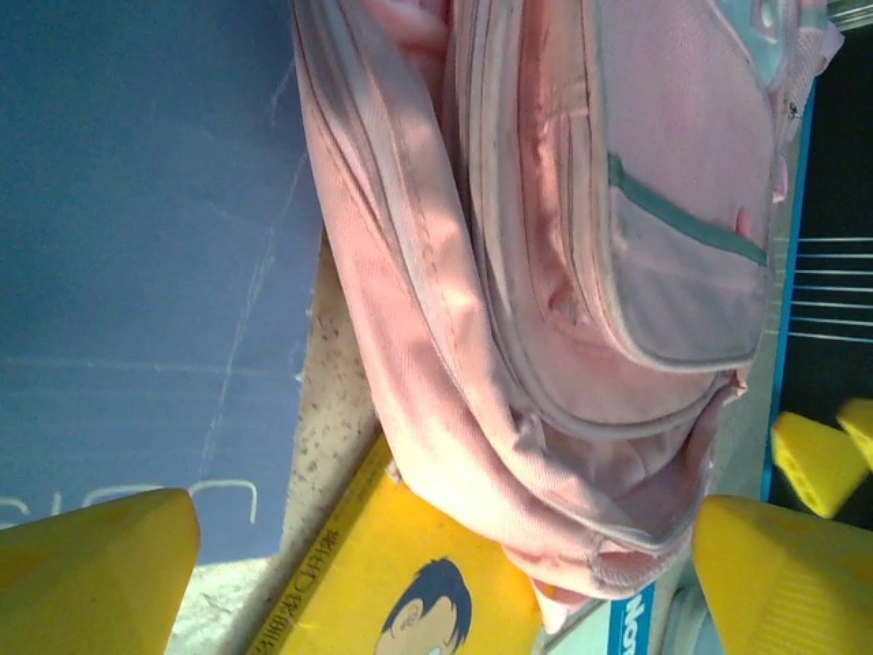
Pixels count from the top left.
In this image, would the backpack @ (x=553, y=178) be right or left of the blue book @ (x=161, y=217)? Right
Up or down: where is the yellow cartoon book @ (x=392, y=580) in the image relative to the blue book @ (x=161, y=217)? Down
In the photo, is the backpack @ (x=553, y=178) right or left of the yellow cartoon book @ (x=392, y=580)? Right
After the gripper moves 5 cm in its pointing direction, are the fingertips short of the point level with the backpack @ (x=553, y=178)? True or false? True
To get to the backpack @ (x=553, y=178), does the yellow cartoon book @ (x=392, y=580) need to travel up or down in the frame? Up
